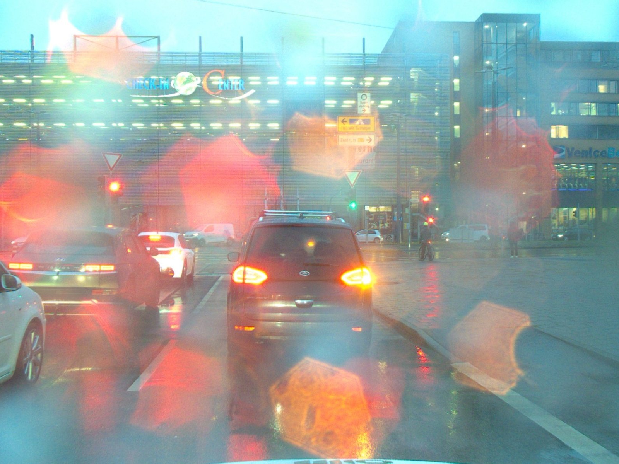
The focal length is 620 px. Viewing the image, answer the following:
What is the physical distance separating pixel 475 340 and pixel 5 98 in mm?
83603

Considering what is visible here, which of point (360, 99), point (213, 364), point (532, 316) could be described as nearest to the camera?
point (213, 364)

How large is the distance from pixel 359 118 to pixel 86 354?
1939 cm

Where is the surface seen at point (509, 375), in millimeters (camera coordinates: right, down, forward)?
(2230, 1522, 6968)

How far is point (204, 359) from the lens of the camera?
690 cm

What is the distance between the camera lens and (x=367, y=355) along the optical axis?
743cm

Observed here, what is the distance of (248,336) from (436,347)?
9.69ft

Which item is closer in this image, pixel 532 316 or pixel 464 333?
pixel 464 333

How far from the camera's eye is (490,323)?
10.2 m

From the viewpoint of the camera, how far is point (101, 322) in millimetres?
9390

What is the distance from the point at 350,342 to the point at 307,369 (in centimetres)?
57

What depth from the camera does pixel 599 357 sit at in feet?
25.7

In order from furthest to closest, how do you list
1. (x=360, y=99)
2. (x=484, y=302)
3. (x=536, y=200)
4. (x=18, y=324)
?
(x=536, y=200), (x=360, y=99), (x=484, y=302), (x=18, y=324)

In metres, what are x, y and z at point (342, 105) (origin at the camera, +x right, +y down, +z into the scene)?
(1.41, -5.15, 26.63)

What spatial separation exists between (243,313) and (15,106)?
8266 cm

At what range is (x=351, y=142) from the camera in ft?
87.8

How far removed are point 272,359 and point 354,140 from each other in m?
20.5

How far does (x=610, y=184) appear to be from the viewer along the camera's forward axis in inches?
1856

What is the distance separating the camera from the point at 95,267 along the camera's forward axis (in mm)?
9398

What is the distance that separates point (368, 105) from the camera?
26.8 metres

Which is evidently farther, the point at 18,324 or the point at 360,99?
the point at 360,99

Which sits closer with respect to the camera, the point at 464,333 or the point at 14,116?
the point at 464,333

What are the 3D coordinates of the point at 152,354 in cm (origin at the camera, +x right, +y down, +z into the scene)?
(-198, 147, 788)
